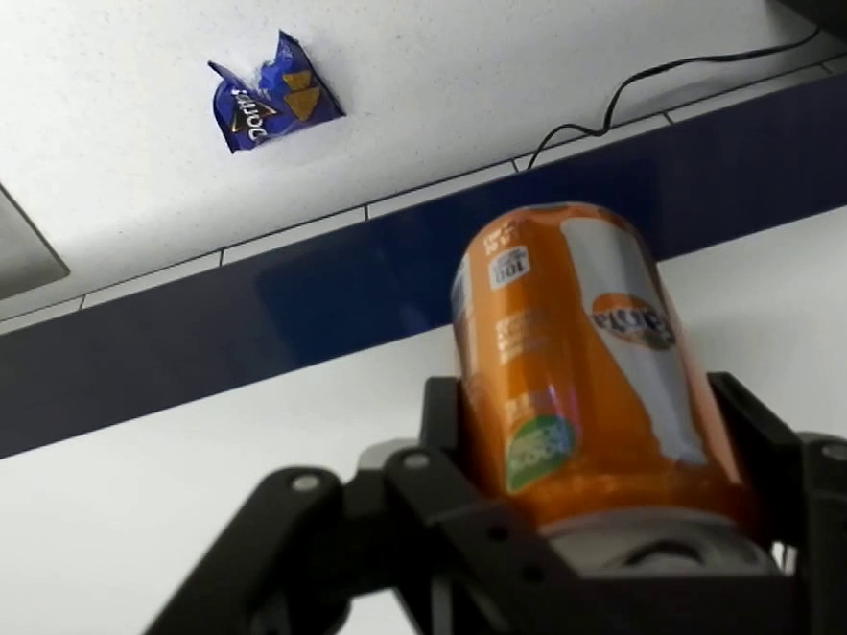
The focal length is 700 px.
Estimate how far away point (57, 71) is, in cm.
75.7
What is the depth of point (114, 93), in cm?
78.2
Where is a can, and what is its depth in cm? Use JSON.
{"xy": [570, 336], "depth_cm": 14.1}
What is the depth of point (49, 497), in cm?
24.2
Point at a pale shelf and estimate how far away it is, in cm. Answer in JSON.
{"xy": [119, 489], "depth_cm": 24.4}
